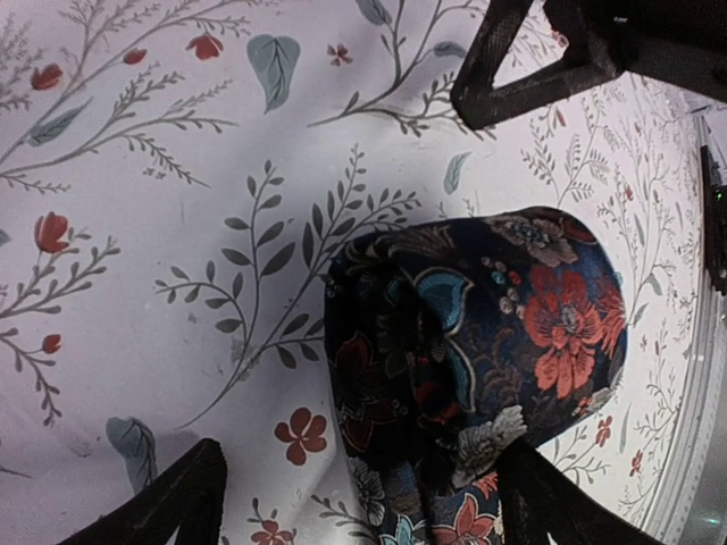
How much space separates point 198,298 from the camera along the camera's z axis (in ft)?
0.330

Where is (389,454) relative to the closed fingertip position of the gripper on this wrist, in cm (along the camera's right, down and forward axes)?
(0.8, 0.0, 0.4)

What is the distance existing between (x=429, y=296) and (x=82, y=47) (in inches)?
5.22

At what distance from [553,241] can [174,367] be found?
104 mm

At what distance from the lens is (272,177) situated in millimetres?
114

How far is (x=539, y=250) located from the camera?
8.3cm

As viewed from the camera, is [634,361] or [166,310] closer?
[166,310]

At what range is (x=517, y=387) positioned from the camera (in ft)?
0.230

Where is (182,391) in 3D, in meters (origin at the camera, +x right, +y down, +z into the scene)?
(-0.049, 0.034, 0.095)

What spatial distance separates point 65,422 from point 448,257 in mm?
108

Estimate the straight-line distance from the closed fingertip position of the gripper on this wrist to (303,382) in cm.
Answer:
2.9

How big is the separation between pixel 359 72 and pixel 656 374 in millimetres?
262

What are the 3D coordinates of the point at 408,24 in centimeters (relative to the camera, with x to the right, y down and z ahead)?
(2.2, -10.9, 14.9)

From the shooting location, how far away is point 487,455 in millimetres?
74

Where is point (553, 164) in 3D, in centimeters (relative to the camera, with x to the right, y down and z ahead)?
(9.9, -5.3, 17.7)

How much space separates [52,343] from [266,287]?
6.5cm

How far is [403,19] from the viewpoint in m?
0.149

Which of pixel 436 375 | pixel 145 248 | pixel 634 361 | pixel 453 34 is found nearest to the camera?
pixel 436 375

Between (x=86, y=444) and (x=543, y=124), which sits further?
(x=543, y=124)

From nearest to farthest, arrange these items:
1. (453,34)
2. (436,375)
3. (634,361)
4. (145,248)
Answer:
(436,375) → (145,248) → (453,34) → (634,361)

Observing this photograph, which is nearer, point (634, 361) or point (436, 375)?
point (436, 375)

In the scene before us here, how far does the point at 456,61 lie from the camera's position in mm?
158

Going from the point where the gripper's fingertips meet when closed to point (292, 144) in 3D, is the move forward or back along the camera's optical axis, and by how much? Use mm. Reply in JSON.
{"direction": "forward", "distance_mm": 25}

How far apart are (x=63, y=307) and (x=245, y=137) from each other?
74 millimetres

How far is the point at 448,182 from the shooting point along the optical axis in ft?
0.471

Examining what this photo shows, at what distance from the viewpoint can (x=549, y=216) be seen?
9.6cm

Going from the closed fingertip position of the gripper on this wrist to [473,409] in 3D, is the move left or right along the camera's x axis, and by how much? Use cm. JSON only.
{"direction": "right", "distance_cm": 2.1}
